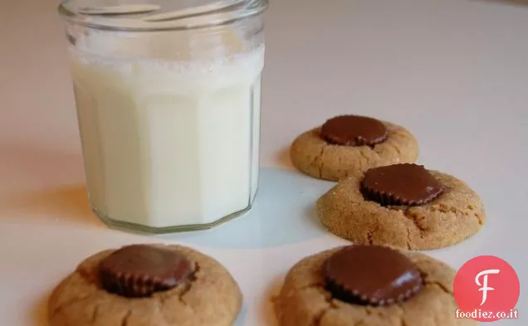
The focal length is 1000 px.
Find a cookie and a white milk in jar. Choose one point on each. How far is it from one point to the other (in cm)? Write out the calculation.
Cookie: at (403, 208), depth ≈ 35.4 cm
White milk in jar: at (168, 131), depth ≈ 34.5 cm
Offset in the image plane ≈ 8.7 cm
Depth offset = 35.4 - 34.5 = 0.9 cm
Total distance = √(offset in the image plane² + depth offset²) = √(8.7² + 0.9²) = 8.7 cm
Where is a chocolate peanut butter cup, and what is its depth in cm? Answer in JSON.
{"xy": [371, 275], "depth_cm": 30.6}
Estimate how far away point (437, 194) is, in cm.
36.1
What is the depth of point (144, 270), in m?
0.306
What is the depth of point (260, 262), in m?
0.342
